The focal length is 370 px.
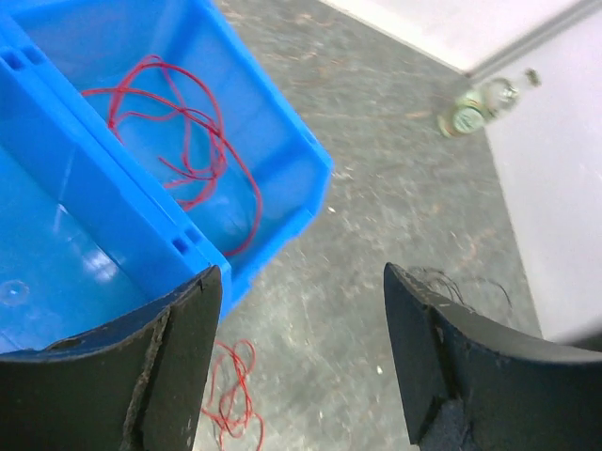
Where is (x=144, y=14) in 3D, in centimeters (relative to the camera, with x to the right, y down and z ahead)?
(-12.8, -16.8, 28.8)

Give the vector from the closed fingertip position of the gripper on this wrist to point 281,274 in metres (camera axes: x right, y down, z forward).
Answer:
(-0.025, 0.032, 0.247)

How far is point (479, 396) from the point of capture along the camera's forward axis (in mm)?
65

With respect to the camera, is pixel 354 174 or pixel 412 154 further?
pixel 412 154

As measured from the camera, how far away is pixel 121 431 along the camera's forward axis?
0.235 feet

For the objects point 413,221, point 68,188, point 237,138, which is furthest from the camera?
point 413,221

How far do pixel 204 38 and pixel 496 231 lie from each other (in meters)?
0.634

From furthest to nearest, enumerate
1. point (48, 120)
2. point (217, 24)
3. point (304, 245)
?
1. point (304, 245)
2. point (217, 24)
3. point (48, 120)

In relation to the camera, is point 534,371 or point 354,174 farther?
point 354,174

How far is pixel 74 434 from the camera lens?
0.061 m

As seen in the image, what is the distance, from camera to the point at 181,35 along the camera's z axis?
1.042 feet

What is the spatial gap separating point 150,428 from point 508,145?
0.905m

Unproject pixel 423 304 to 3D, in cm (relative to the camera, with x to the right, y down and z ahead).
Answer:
(3.1, 2.1, 9.8)

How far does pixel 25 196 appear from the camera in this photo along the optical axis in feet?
0.902

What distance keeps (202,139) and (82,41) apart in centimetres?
13.2

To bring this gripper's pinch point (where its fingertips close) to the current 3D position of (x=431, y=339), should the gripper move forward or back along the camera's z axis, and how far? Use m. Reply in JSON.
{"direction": "back", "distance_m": 0.058}

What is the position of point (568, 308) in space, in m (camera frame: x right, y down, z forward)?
(0.513, 0.161, 0.716)

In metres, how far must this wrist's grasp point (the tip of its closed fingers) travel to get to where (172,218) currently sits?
0.114

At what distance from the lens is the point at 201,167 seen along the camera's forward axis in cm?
36.8

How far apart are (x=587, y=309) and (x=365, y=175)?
0.533 m

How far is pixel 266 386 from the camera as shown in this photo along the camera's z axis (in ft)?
1.153

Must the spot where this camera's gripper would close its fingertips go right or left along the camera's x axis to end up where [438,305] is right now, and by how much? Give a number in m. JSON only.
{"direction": "right", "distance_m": 0.037}

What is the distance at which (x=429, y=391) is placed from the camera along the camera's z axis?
9.3 centimetres

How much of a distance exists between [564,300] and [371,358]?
1.699 ft

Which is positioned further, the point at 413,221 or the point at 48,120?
the point at 413,221

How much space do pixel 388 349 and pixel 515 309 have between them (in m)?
0.362

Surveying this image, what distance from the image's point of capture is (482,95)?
0.623 meters
